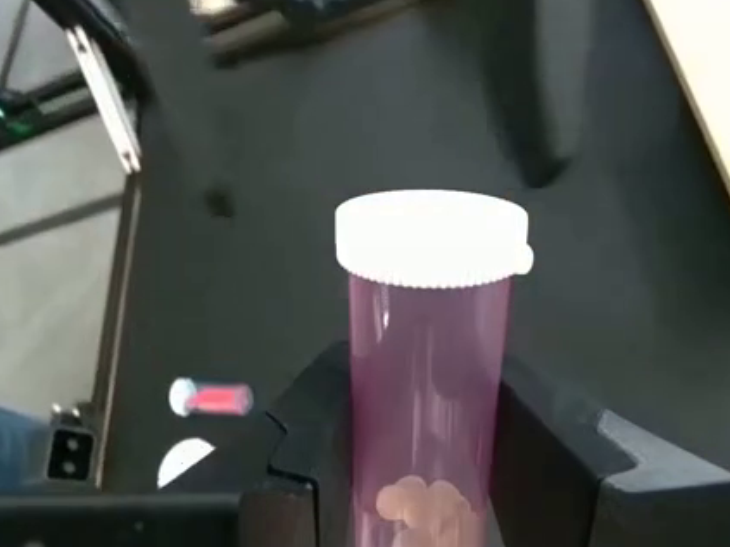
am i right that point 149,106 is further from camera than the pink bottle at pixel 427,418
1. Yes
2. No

1. Yes

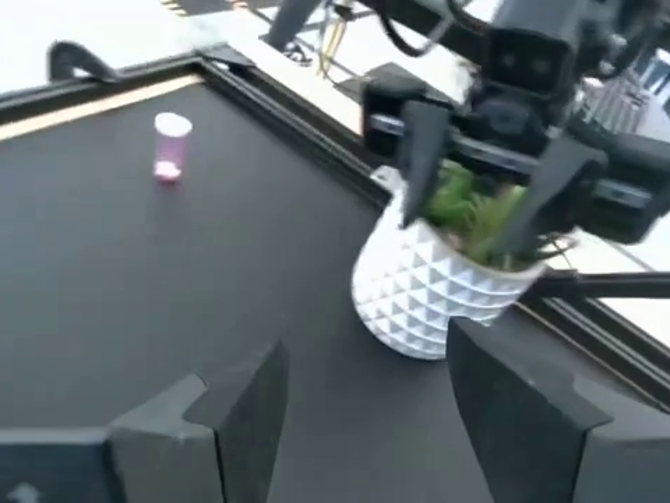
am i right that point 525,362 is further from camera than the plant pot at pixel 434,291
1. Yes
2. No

2. No

